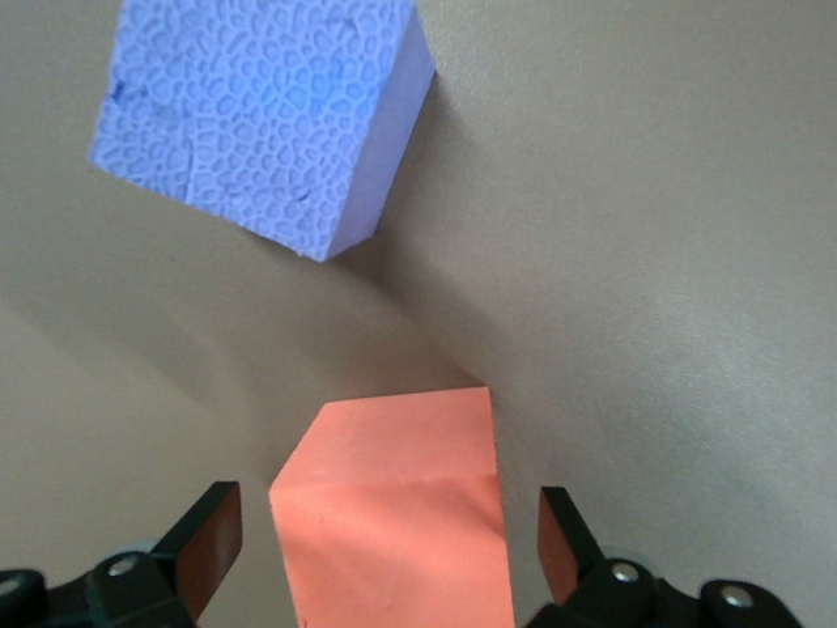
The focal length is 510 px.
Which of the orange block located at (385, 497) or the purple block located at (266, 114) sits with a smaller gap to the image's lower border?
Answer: the orange block
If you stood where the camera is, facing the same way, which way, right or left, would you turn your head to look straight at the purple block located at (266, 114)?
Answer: left
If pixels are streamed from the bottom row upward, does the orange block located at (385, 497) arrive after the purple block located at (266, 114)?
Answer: no
